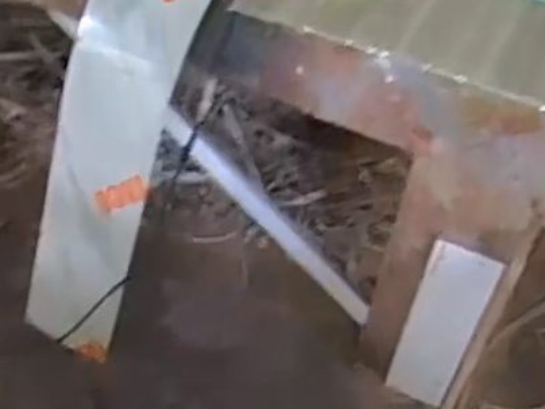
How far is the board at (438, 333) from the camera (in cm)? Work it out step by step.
Edge pixels: (473, 250), (413, 399)
Actual size ~ 30.6 cm
Apparent size = sqrt((473 - 413)**2 + (399 - 250)**2) = 161 px
Focal length ~ 810 px
Depth = focal length * actual size / apparent size = 810 * 30.6 / 161 = 154.0 cm
